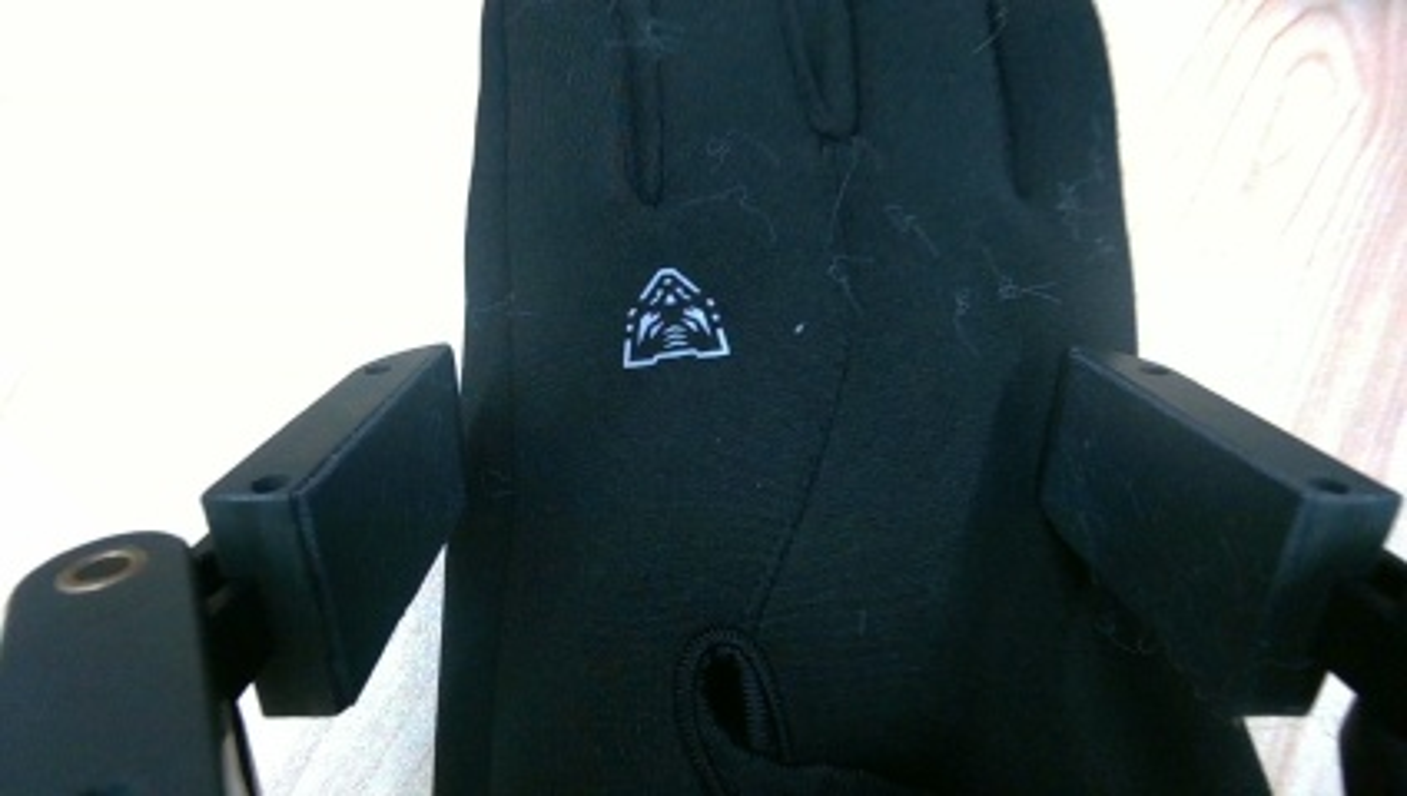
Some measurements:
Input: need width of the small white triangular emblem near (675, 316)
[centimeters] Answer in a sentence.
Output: To fit around the small white triangular emblem near (675, 316), the fingers should spread 1.3 centimeters.
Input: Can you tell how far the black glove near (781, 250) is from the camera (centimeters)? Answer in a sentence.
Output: The estimated depth of the black glove near (781, 250) from the camera is 11.2 centimeters.
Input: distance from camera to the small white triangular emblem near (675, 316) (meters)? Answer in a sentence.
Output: The depth of the small white triangular emblem near (675, 316) is 0.107 meters.
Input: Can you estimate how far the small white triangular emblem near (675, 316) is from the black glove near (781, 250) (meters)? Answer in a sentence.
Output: The 3D distance between the black glove near (781, 250) and the small white triangular emblem near (675, 316) comes to 0.020 meters.
